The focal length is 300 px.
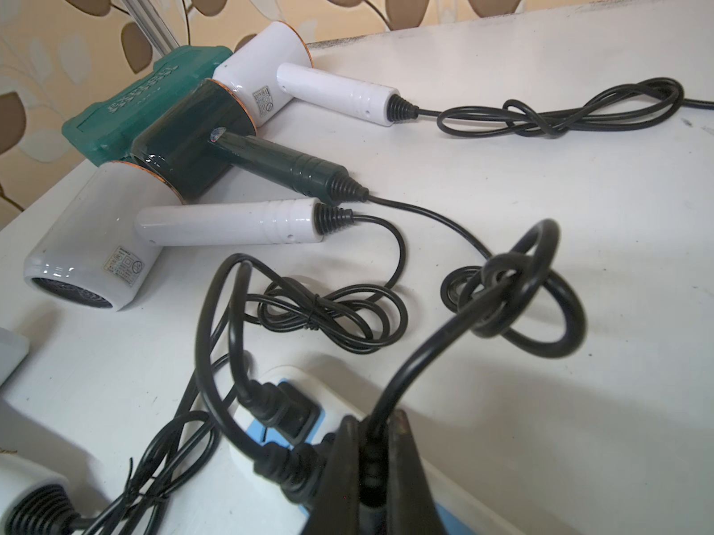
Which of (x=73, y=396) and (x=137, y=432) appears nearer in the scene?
(x=137, y=432)

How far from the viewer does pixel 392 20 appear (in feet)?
1.429

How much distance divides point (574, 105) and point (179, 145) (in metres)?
0.364

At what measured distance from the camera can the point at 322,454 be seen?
0.412 ft

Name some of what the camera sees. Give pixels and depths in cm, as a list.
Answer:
- dark green dryer (191, 143): 30.5 cm

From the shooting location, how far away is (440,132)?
10.95 inches

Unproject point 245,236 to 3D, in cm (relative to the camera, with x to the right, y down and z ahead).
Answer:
(-9.0, -2.4, 24.7)

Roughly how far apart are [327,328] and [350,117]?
24.6cm

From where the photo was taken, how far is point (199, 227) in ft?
0.832

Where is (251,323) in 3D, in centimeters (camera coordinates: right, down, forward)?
(-7.6, 3.8, 22.0)

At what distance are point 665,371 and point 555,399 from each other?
0.050 m

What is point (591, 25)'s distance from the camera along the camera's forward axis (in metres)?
0.304

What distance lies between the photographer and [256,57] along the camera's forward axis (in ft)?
1.133

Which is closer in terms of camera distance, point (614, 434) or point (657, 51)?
point (614, 434)

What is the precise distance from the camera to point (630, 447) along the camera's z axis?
4.96 inches

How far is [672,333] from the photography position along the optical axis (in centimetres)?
14.1

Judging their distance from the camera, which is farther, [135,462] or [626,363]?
[135,462]

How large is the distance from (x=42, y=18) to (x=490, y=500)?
82.4 centimetres
